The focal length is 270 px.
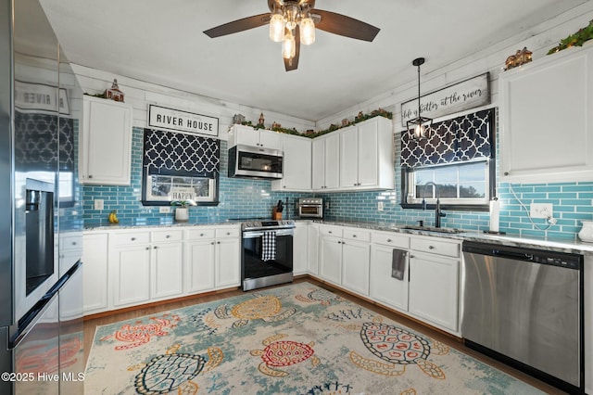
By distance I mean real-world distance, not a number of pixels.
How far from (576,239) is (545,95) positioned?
1140mm

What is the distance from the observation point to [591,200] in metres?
2.05

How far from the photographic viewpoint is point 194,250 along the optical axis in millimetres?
3303

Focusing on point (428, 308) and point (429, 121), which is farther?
point (429, 121)

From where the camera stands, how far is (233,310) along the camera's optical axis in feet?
9.75

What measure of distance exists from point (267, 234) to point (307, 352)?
182 centimetres

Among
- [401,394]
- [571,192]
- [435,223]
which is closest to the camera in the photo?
[401,394]

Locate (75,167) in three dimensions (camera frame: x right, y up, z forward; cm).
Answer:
(-107, 15, 129)

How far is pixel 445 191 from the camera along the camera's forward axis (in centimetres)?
311

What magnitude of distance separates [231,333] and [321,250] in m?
1.87

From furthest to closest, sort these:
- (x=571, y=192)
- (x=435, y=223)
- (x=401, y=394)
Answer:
(x=435, y=223), (x=571, y=192), (x=401, y=394)

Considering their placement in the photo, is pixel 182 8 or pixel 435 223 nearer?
pixel 182 8

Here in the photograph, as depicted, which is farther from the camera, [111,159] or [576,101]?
[111,159]

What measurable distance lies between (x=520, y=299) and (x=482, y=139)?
1533mm

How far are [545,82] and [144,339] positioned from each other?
385 centimetres

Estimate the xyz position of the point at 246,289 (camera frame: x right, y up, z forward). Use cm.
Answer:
(-67, -123, 357)

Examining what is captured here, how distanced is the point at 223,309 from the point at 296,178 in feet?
7.52

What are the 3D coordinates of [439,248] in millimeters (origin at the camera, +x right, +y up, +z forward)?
(1336, -471, 2496)

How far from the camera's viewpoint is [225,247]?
11.6ft

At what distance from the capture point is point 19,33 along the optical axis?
702 mm

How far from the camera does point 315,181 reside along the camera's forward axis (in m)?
4.55

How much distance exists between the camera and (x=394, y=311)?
2961 mm

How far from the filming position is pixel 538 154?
2.05m
